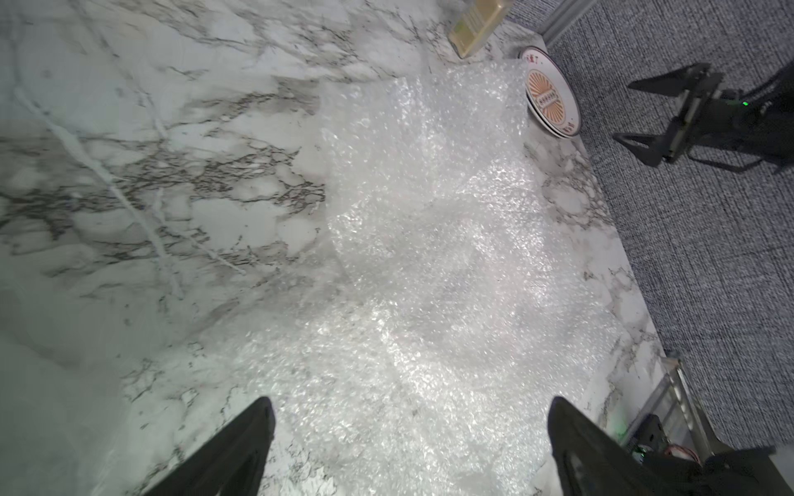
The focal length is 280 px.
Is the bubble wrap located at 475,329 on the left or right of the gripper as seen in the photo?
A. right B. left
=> A
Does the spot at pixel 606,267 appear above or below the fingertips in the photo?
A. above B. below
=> A
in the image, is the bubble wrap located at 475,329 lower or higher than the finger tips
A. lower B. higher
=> B
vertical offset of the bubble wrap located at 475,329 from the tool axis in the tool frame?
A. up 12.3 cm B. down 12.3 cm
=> B
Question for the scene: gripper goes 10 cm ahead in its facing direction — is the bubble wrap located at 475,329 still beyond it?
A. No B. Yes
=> B
